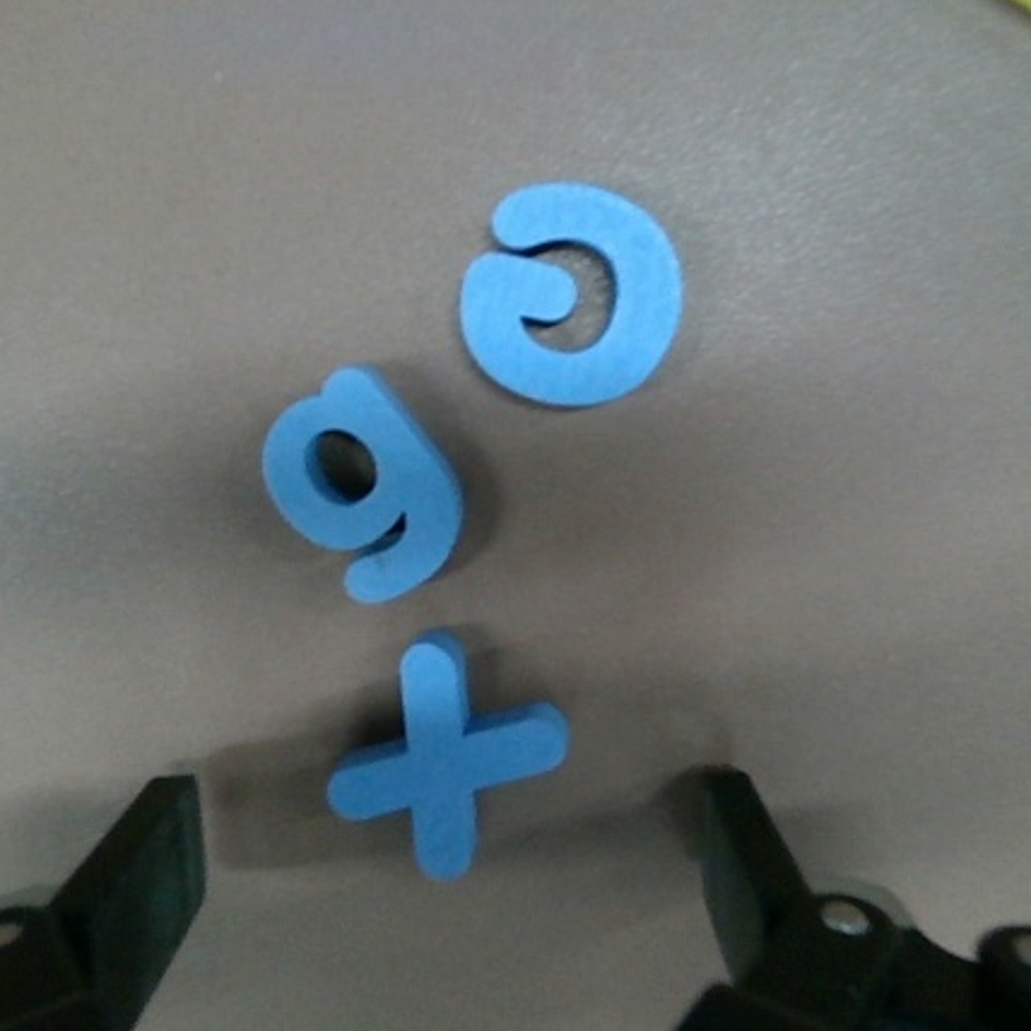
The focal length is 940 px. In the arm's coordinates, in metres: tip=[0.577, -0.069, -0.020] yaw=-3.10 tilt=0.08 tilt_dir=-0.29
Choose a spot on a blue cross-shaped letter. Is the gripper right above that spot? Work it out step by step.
Blue cross-shaped letter: at (451, 755)
Spot straight below the gripper: (451, 795)
Offset right in the image ≈ 0.004 m
Offset up in the image ≈ 0.016 m
Image right, in the arm's axes = (cos(yaw), sin(yaw)) = (cos(-3.10), sin(-3.10)) = (-0.999, -0.042)
Image up, in the arm's axes = (-sin(yaw), cos(yaw)) = (0.042, -0.999)
Move = offset right · image right + offset up · image up = 0.004 · (-0.999, -0.042) + 0.016 · (0.042, -0.999) = (-0.003, -0.016) m
Goal = tip + move = (0.577, -0.069) + (-0.003, -0.016) = (0.574, -0.085) m
Length of the move = √((-0.003)² + (-0.016)²) = 0.016 m
Lined up (within 0.02 m)? 0.016 < 0.02, so yes
